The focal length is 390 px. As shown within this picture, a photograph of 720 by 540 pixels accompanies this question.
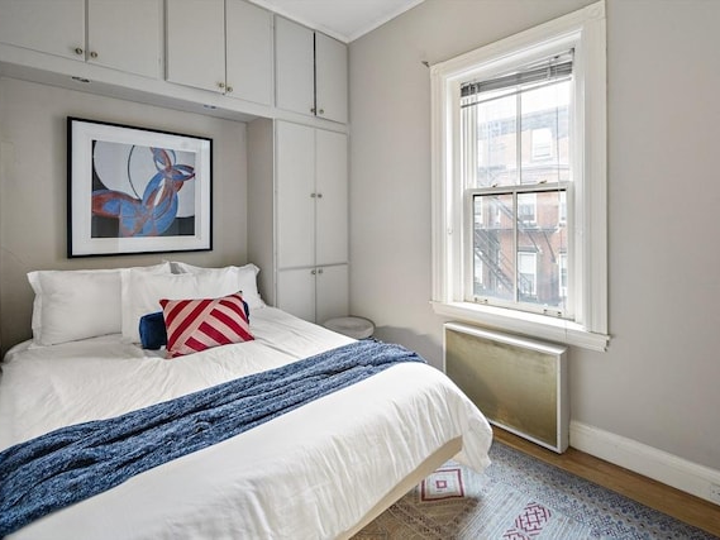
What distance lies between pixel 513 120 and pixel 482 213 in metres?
0.61

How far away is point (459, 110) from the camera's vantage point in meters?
2.75

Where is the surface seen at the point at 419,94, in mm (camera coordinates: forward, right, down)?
(2900, 441, -1302)

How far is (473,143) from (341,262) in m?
1.48

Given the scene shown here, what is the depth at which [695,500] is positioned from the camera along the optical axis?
5.81ft

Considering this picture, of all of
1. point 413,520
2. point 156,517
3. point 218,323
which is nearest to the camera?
point 156,517

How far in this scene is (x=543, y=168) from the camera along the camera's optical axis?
7.70 feet

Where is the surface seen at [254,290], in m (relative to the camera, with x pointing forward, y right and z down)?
(2.95, -0.79, 0.15)

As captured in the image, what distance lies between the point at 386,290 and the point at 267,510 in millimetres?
2268

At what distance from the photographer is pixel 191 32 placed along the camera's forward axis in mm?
2538

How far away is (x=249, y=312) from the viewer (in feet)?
9.16

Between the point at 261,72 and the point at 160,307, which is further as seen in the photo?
the point at 261,72

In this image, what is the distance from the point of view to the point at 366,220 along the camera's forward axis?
338 centimetres

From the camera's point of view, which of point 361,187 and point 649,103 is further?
point 361,187

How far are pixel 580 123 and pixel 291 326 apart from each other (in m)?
2.03

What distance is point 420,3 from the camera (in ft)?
9.26

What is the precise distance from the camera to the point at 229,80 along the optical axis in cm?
273

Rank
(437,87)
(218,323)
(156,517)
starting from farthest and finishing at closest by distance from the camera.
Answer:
(437,87), (218,323), (156,517)

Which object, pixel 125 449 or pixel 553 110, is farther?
pixel 553 110

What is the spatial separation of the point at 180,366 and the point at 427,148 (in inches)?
84.7

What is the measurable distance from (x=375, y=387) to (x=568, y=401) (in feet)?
4.30

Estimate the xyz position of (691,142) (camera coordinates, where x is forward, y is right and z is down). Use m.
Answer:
(1.75, 1.50, -0.58)

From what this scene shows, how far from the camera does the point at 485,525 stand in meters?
1.67
